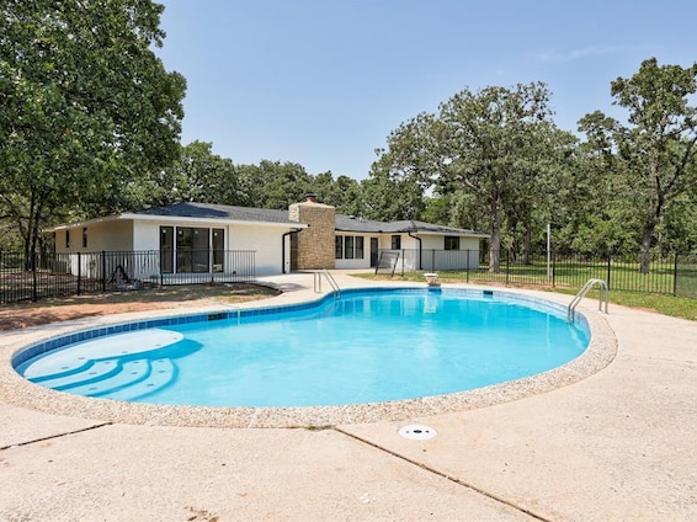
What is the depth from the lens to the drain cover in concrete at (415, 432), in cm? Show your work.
Opposite edges: (398, 429), (436, 434)
True size across the line of sight ≈ 29.1 cm
Apparent size = √((436 - 398)² + (434 - 429)²) = 38 px
Focal length ≈ 420 px
Depth = focal length × true size / apparent size = 420 × 29.1 / 38 = 321.6 cm
